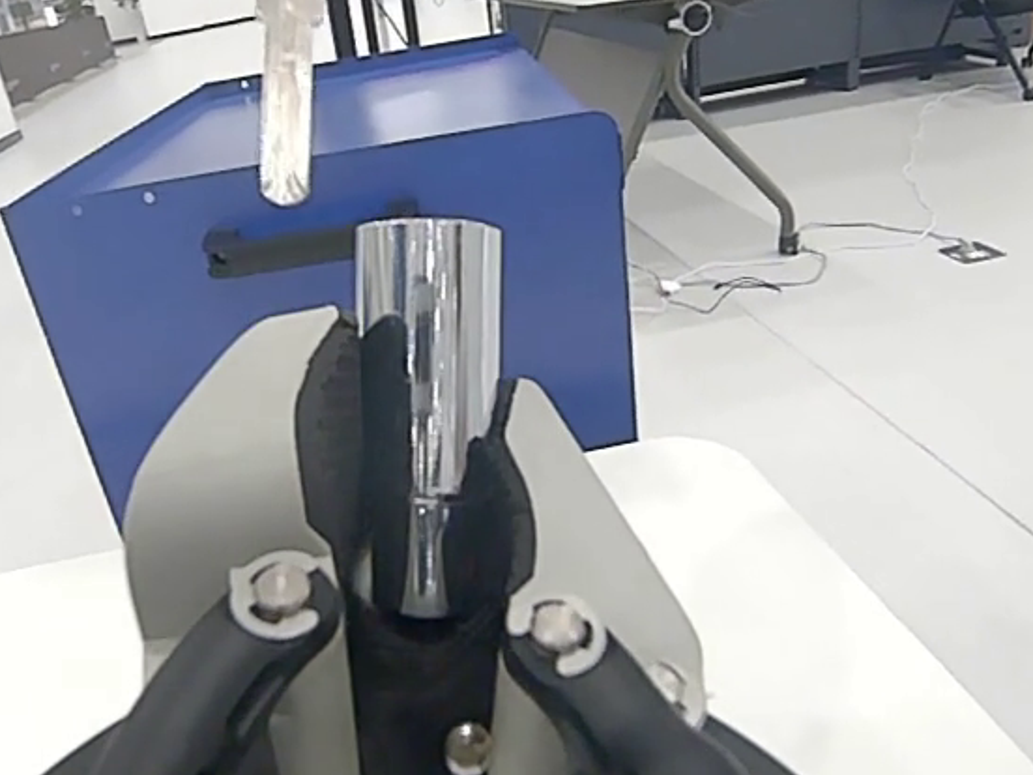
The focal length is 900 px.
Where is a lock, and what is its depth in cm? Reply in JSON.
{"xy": [425, 334], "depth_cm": 11.8}
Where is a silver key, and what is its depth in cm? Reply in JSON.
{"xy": [285, 53], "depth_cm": 13.5}
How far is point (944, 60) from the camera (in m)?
4.30
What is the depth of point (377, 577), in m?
0.11
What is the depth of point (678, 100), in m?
2.44
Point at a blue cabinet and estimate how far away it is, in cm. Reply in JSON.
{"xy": [130, 279], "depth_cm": 60.4}
